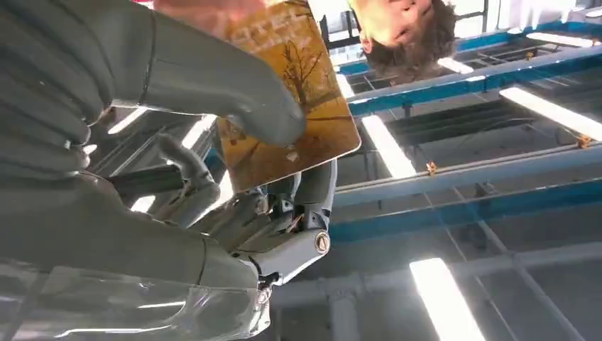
Query: Tell me the distance between the camera and the point at (422, 184). Answer in a sentence.
Result: The depth of the point at (422, 184) is 251 cm.
Query: What's the range from the camera to the point at (399, 187)? Answer in a sentence.
Result: The estimated depth of the point at (399, 187) from the camera is 256 cm.
Query: Determine the distance from the point at (422, 184) to the point at (399, 187). Answer in a sentence.
Result: From the point at (422, 184) to the point at (399, 187) it is 18 cm.
